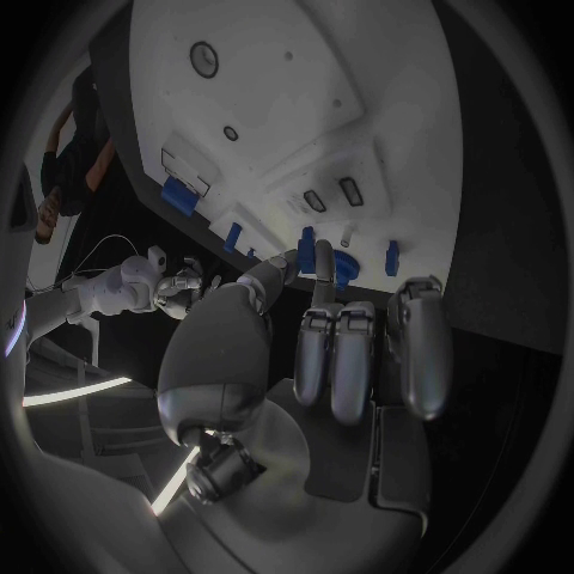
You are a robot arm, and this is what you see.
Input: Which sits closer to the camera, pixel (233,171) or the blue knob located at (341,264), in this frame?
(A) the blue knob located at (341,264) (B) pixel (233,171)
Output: B
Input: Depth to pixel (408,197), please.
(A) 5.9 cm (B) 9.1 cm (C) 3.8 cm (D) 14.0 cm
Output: B
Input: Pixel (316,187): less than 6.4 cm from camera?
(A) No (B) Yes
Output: A
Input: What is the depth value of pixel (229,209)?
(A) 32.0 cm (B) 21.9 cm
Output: B
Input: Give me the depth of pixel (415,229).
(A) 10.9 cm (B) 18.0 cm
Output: A
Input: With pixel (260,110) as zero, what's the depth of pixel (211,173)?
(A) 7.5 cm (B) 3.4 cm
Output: A
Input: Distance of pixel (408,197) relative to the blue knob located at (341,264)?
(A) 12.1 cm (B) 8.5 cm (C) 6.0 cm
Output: A
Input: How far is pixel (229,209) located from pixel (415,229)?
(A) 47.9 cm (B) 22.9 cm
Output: B
